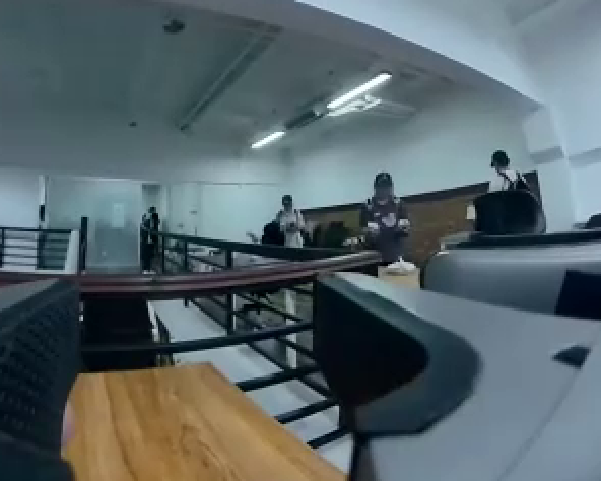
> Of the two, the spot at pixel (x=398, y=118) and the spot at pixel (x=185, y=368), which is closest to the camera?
The spot at pixel (x=185, y=368)
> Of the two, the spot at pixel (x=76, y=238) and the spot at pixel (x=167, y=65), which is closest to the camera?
The spot at pixel (x=167, y=65)
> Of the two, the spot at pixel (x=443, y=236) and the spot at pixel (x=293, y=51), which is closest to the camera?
The spot at pixel (x=293, y=51)
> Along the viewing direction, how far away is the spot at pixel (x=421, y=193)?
5.15 metres
